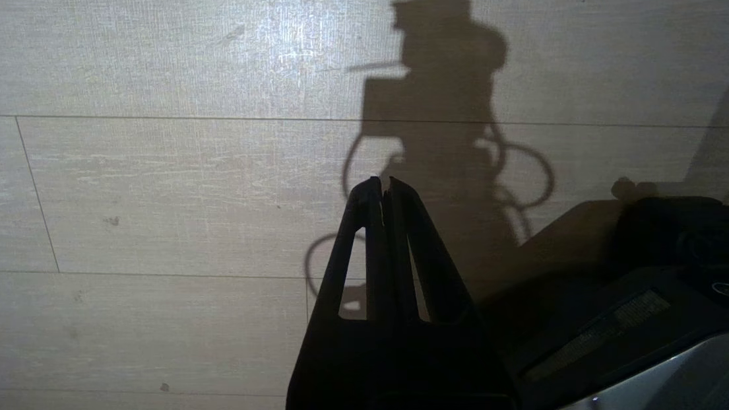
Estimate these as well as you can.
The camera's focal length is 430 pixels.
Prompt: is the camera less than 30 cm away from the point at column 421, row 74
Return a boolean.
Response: false

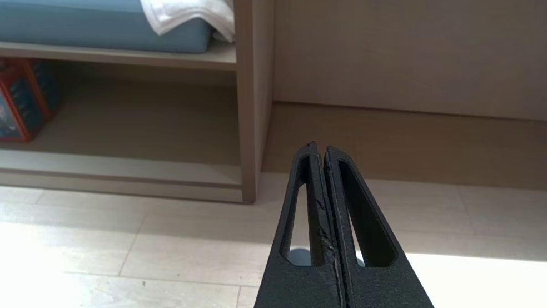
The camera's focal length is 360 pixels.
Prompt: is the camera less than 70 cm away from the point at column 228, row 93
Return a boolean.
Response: false

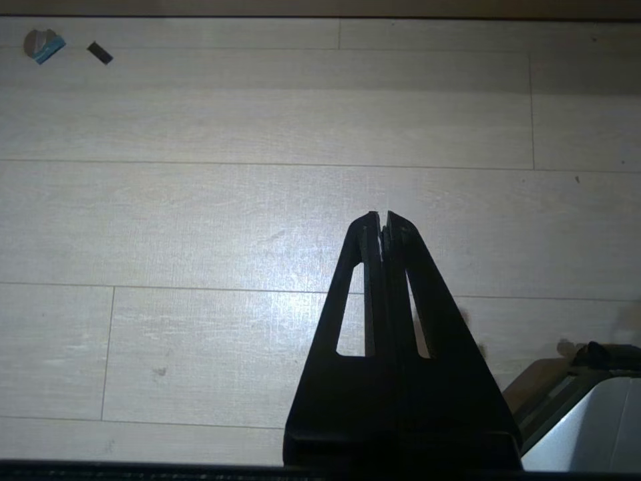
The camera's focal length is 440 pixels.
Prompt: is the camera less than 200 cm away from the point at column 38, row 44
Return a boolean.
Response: true

